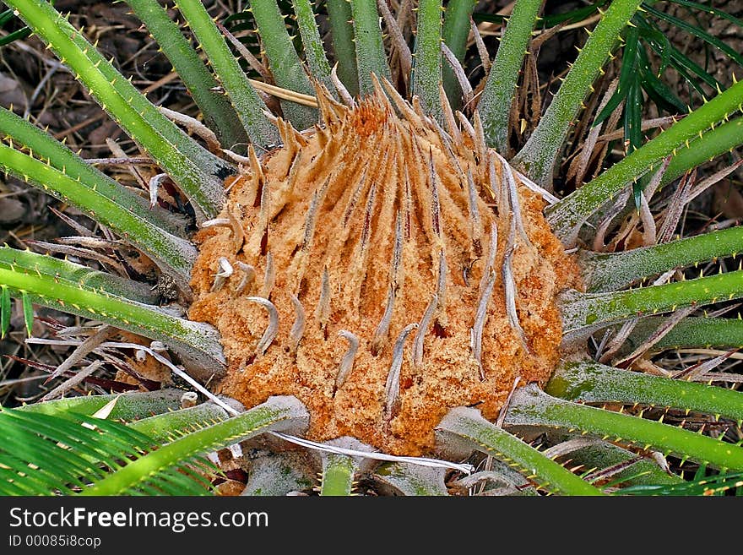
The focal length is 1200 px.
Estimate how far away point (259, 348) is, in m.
1.024
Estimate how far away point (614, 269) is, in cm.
108.0
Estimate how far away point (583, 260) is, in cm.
111.1
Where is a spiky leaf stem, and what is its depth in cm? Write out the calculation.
Position in the image: (205, 443)
Edges: (82, 493), (300, 404)
Apparent size = sqrt((300 - 82)^2 + (493 - 404)^2) = 235 px
Physical size: about 17.6 cm
Depth = focal length * physical size / apparent size = 1200 * 17.6 / 235 = 89.9 cm
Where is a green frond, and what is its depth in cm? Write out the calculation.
Position in the image: (512, 451)
Edges: (447, 416), (600, 493)
Apparent size = sqrt((600 - 447)^2 + (493 - 416)^2) = 171 px
Physical size: about 13.3 cm
Depth = focal length * physical size / apparent size = 1200 * 13.3 / 171 = 93.3 cm
